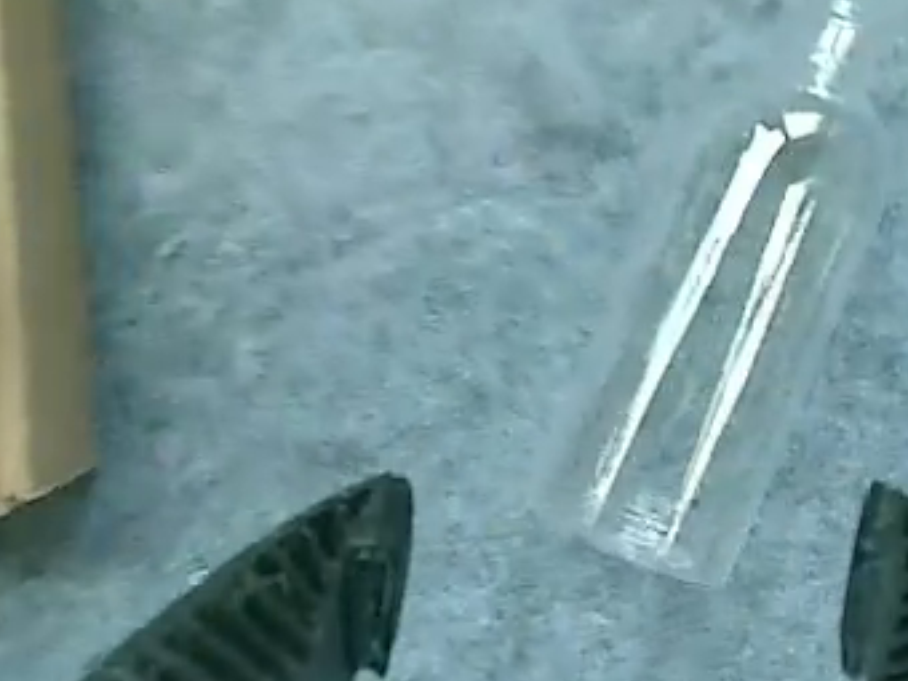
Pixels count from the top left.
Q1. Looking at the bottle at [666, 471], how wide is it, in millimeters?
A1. 40 mm

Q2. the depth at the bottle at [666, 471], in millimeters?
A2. 249 mm

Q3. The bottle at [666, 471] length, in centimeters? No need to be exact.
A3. 12 cm

